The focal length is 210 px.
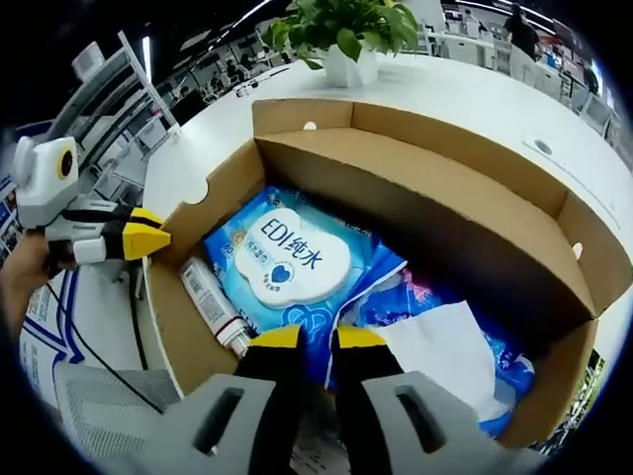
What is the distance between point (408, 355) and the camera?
0.263 feet

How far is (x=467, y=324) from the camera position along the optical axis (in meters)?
0.079

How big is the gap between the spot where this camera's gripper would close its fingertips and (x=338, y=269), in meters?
0.033

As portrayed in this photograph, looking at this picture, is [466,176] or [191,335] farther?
[466,176]

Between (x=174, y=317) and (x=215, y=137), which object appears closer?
(x=174, y=317)

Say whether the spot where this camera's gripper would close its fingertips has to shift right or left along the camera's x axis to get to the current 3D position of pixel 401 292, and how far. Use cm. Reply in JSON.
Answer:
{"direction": "right", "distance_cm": 3.7}

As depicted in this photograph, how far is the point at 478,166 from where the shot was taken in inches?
6.43

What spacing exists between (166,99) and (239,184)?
632.9 centimetres

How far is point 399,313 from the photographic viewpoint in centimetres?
10.3

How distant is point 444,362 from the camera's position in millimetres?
71

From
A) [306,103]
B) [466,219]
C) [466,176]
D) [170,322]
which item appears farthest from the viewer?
[306,103]

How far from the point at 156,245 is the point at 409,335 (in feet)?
0.640

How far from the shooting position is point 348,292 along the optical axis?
123 millimetres

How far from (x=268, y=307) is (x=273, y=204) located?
104 millimetres

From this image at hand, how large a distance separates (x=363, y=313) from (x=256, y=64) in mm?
5865

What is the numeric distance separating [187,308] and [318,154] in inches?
6.13

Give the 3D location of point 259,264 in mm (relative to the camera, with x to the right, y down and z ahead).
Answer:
(-45, 24, 158)

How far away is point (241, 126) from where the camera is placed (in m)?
0.487

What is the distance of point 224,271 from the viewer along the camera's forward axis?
174mm

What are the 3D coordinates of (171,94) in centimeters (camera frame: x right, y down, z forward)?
(-391.3, -373.4, 360.2)

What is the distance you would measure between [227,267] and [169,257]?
6.4 centimetres

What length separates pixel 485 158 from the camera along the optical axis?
0.154 metres

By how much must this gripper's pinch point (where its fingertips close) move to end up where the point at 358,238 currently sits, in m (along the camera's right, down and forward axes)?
(0.016, -0.052, 0.011)

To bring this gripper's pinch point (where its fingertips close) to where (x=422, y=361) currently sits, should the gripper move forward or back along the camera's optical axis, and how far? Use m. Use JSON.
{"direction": "back", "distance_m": 0.052}

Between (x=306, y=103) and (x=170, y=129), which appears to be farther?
(x=170, y=129)

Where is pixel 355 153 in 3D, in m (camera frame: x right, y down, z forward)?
(0.027, -0.056, 0.137)

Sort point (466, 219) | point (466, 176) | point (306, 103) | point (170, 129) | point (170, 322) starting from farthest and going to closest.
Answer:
point (170, 129) → point (306, 103) → point (466, 176) → point (170, 322) → point (466, 219)
